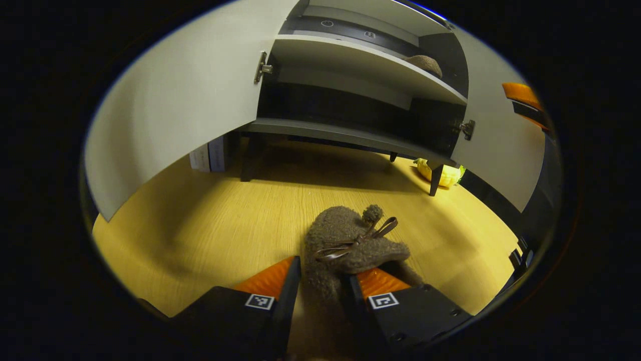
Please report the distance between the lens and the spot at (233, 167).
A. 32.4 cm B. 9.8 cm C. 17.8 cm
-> A.
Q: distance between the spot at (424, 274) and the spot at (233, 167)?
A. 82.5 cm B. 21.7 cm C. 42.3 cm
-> C.
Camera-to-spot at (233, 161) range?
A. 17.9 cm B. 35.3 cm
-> B.
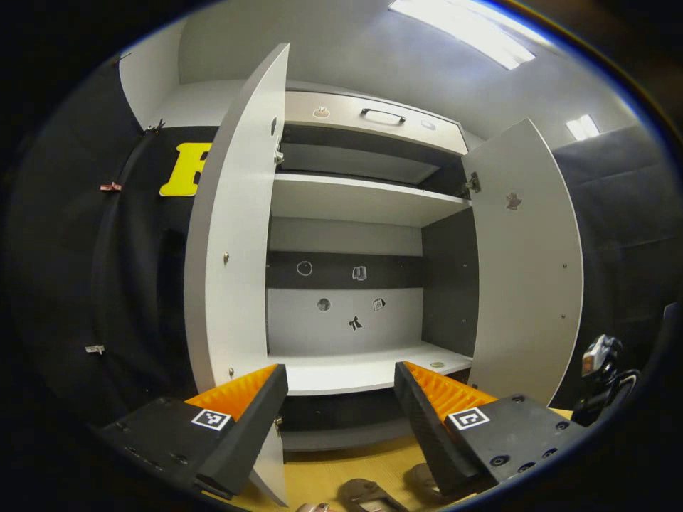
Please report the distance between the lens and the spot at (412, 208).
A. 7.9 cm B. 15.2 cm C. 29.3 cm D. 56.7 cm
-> D.
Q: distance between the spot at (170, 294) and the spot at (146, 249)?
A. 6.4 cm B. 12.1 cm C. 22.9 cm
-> C.
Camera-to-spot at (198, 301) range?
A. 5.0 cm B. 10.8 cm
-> B.
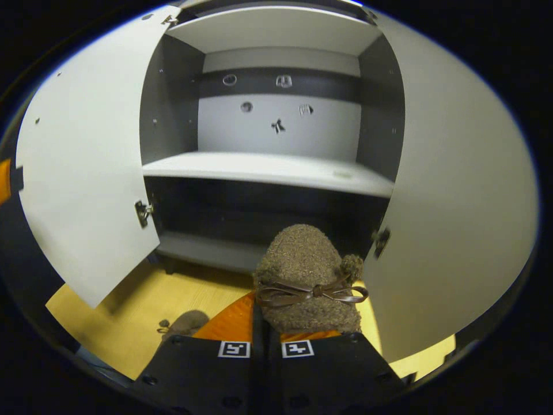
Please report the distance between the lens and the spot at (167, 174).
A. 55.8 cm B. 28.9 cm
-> B.
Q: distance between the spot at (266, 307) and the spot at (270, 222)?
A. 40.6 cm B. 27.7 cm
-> A.
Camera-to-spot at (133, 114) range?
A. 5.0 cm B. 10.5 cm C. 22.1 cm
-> C.
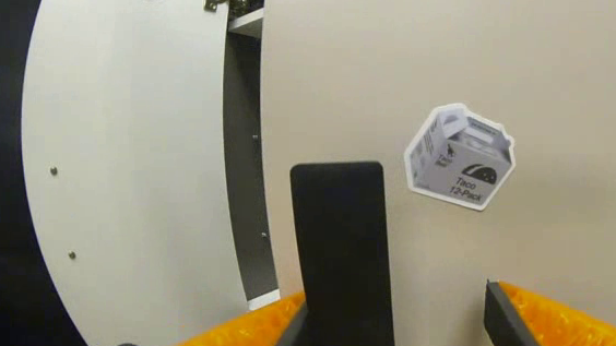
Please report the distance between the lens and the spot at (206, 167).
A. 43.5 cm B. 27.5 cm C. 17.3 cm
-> A.
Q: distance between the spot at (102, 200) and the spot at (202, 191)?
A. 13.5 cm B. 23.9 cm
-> A.
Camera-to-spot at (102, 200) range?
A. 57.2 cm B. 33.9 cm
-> B.
